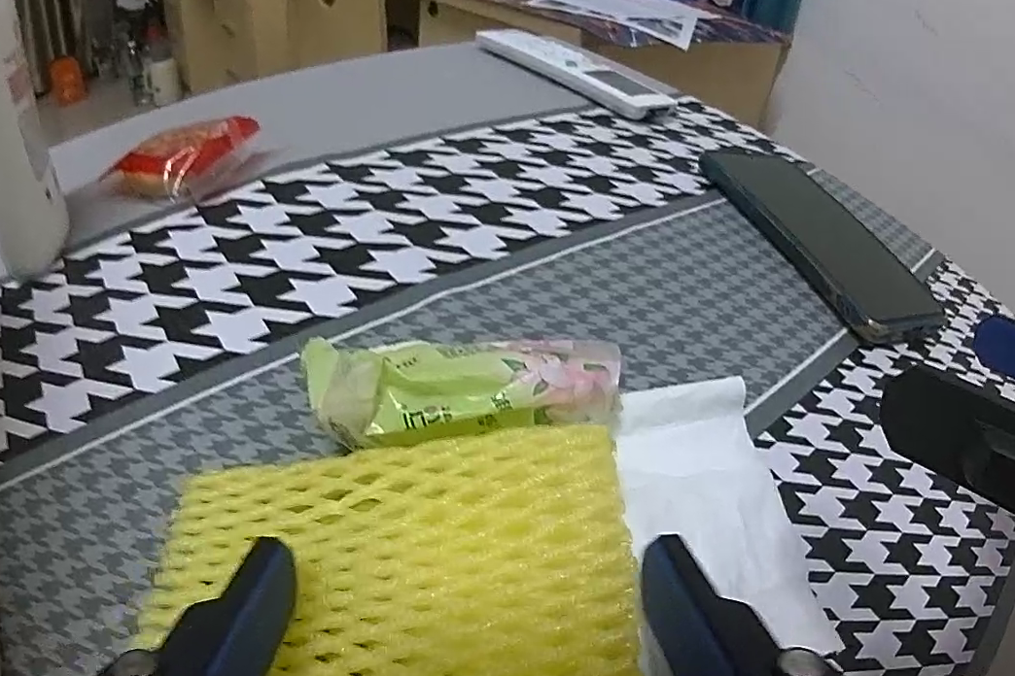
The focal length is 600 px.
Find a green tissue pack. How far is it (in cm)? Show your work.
Position in the image: (463, 390)
Edge pixels: (306, 394), (619, 397)
Apparent size = √((619 − 306)² + (397 − 394)²) = 313 px
Physical size ≈ 8.3 cm
Depth = focal length × physical size / apparent size = 600 × 8.3 / 313 = 15.9 cm
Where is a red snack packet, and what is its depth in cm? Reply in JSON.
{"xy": [186, 152], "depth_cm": 25.9}
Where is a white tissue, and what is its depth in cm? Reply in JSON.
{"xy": [706, 488], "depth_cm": 16.2}
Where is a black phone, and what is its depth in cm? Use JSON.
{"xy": [818, 235], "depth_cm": 26.5}
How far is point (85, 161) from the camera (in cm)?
30.4
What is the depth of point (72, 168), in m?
0.298
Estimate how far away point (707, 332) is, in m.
0.225
